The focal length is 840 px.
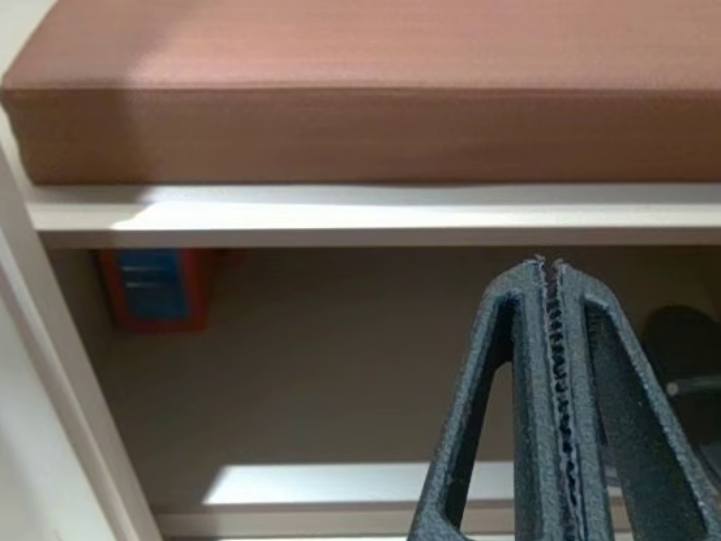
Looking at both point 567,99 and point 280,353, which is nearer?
point 567,99

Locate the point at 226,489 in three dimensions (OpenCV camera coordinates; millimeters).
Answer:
(-142, 235, 911)

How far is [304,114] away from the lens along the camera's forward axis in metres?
0.66

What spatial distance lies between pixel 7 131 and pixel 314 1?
0.28 m

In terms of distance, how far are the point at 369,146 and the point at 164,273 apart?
443mm

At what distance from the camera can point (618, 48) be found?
0.66 meters

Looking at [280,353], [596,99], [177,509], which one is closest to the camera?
[596,99]

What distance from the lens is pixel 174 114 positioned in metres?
0.67

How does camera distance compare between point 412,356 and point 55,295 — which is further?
point 412,356

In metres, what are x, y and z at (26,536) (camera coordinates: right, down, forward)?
(-0.288, 0.233, 0.755)

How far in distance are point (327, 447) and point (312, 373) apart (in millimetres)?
114

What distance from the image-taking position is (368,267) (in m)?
1.15

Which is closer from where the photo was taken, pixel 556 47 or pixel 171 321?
pixel 556 47

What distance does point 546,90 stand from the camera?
2.073 ft

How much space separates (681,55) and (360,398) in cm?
53.0

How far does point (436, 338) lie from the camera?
104.8 cm

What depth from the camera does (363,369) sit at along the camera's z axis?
102.2 centimetres

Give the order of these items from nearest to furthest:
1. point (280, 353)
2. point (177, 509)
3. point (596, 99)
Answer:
1. point (596, 99)
2. point (177, 509)
3. point (280, 353)

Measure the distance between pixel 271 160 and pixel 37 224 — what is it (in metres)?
0.18

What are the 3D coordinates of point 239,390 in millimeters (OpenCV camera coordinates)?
(-141, 143, 1013)

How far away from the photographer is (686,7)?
2.351 feet

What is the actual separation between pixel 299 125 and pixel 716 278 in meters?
0.64

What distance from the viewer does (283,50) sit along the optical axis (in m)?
0.68
